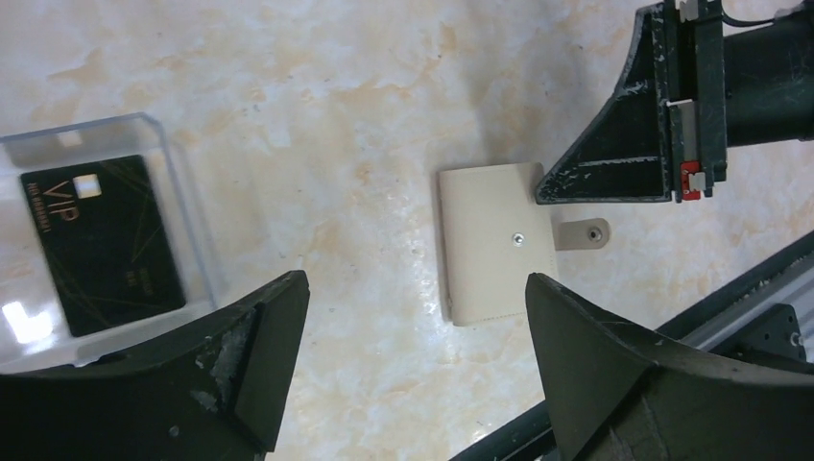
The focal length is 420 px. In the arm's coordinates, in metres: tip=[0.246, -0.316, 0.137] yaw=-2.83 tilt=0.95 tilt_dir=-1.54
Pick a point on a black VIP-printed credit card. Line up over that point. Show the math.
Black VIP-printed credit card: pixel (91, 199)
Where the gripper would land: (343, 266)
Gap right in the image ≈ -0.133 m
Gap up in the image ≈ 0.037 m
Image right, in the arm's axes = (cos(yaw), sin(yaw)) = (cos(-2.83), sin(-2.83)) = (-0.952, -0.307)
Image up, in the arm's axes = (-sin(yaw), cos(yaw)) = (0.307, -0.952)
Move = gap right * image right + gap up * image up = -0.133 * (-0.952, -0.307) + 0.037 * (0.307, -0.952) = (0.138, 0.006) m
New position = tip + move = (0.246, -0.316) + (0.138, 0.006) = (0.384, -0.310) m
Distance to move = sqrt(0.138^2 + 0.006^2) = 0.138 m
Lined up before the move (within 0.02 m)? 0.138 >= 0.02, so no
